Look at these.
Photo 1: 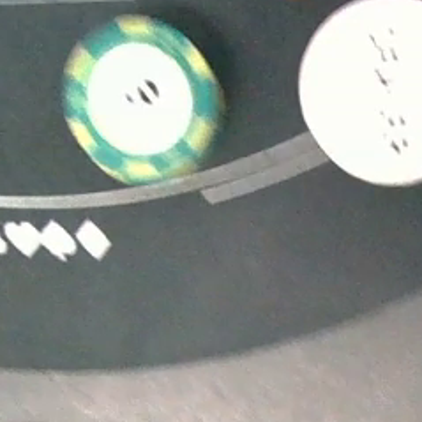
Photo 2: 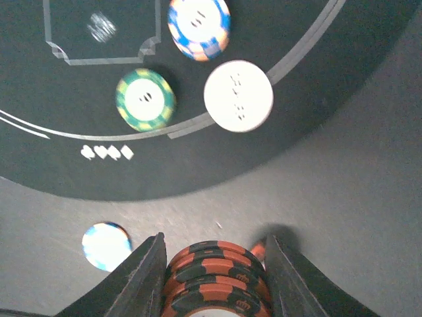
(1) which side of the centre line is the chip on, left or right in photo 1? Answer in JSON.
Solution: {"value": "left"}
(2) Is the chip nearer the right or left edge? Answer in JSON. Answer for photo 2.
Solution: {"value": "left"}
